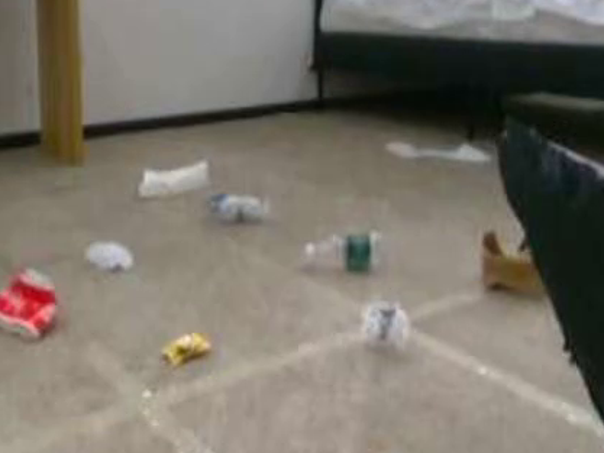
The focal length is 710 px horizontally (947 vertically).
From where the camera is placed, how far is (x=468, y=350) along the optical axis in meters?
1.361

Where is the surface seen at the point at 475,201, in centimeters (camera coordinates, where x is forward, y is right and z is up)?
(229.5, 51.1, 6.1)

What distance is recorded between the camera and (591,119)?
3.463 meters

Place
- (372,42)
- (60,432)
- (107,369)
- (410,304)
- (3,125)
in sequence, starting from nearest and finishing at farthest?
(60,432)
(107,369)
(410,304)
(3,125)
(372,42)

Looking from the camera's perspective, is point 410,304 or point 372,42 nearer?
point 410,304

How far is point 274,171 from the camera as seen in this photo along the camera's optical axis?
2.587 m

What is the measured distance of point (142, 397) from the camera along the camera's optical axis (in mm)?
1129

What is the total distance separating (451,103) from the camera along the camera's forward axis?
412.3 centimetres

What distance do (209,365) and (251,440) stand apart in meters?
0.224

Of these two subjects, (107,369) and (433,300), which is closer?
(107,369)

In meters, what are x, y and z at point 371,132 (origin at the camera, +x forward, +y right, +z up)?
(3.332, 0.299, 0.326)

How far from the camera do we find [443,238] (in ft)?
6.415

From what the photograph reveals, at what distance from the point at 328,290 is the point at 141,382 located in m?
0.528

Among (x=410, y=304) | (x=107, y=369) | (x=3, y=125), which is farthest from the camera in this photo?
(x=3, y=125)

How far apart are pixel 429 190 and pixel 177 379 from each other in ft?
4.642

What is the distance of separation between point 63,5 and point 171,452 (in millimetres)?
1931

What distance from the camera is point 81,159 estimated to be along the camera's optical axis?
2.668 metres

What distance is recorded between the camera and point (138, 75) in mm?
3196

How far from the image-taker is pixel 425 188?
2429 millimetres

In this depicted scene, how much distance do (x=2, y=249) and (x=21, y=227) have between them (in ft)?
0.529

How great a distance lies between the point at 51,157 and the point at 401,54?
5.522 ft

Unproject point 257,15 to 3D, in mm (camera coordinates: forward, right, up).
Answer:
(3588, -236, 810)

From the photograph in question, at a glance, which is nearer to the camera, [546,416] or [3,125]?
[546,416]
